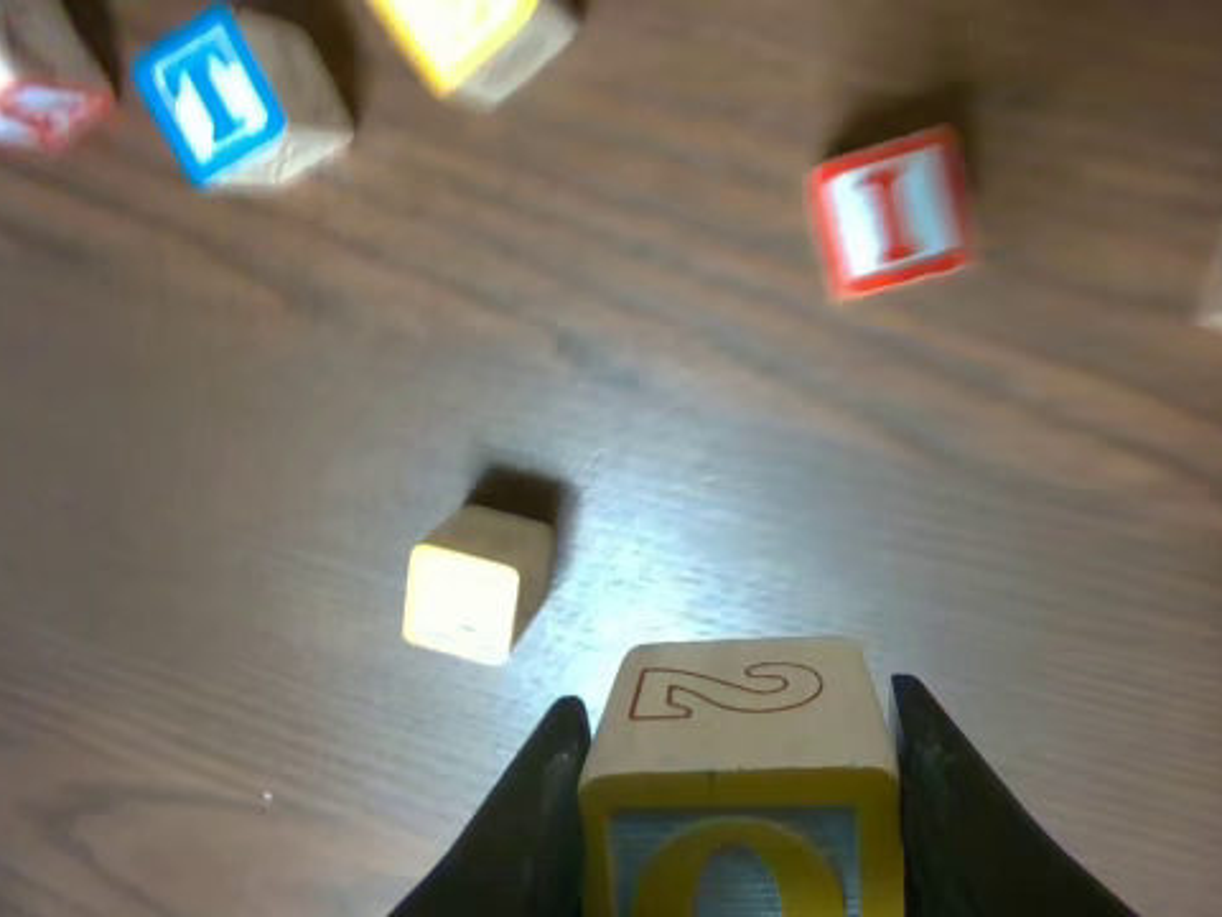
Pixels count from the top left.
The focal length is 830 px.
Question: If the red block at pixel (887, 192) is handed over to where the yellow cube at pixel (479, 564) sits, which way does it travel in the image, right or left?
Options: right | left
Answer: left

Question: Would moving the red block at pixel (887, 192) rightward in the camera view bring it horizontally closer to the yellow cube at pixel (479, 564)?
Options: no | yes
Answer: no

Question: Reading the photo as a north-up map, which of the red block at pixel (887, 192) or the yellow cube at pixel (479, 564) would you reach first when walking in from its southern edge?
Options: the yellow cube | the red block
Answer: the yellow cube

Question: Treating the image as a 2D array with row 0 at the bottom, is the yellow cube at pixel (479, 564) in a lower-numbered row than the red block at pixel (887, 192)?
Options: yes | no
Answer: yes

